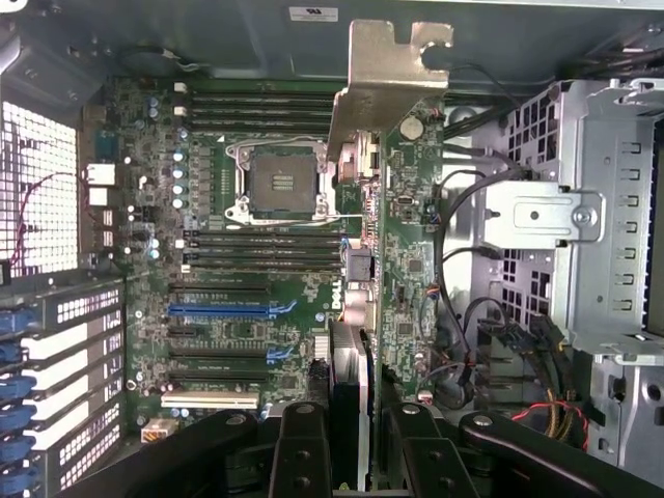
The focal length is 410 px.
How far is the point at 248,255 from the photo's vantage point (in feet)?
1.207

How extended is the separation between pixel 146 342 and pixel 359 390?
31.4 cm

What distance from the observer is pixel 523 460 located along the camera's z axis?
3.43 inches

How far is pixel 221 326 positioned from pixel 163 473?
0.303m

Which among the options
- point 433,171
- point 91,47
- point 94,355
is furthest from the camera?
point 433,171

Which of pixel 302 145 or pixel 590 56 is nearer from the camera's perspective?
pixel 590 56

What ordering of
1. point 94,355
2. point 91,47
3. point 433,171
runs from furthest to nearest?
point 433,171 → point 94,355 → point 91,47

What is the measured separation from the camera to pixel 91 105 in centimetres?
33.2

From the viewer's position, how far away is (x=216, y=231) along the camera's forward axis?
365 mm

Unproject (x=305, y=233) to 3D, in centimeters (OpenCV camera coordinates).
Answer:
(-2.3, -1.8, 36.9)

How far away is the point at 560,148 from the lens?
0.292m

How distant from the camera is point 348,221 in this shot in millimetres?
369

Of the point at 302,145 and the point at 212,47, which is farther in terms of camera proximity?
the point at 302,145

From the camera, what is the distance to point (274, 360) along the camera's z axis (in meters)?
0.365

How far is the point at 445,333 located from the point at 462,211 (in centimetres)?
11.5

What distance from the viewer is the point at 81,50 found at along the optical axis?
27.9cm

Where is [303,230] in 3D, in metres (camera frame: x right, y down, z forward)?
(-0.025, -0.021, 0.369)

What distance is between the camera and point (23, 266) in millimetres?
269

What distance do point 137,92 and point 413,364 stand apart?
0.350 m

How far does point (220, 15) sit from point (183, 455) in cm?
25.2

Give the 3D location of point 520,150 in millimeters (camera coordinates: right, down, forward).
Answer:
(164, -89, 352)

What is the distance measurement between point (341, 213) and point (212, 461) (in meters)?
0.294

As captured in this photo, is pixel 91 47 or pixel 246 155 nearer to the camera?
pixel 91 47
